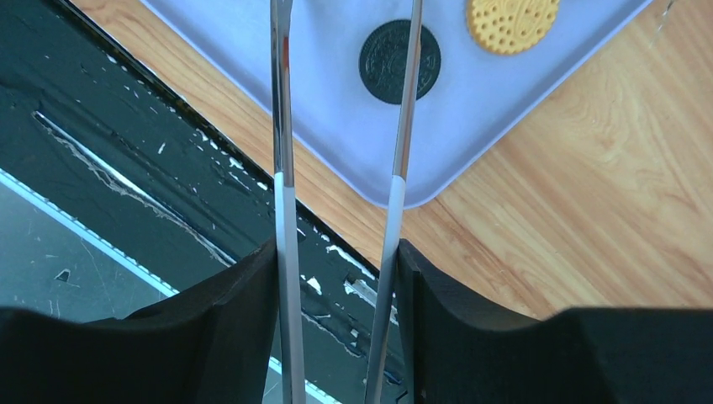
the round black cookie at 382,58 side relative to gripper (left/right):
Right.
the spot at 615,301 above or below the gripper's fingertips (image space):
Below.
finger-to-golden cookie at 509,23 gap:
153 mm.
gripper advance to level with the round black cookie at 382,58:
110 mm.
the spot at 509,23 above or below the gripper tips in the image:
Above.
